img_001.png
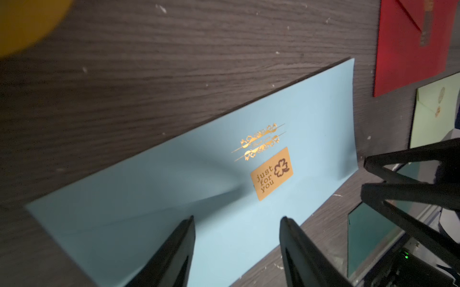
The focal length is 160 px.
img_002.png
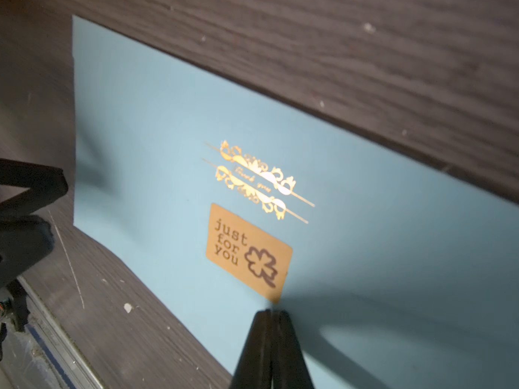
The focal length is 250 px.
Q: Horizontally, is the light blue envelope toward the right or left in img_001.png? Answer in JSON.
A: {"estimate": "left"}
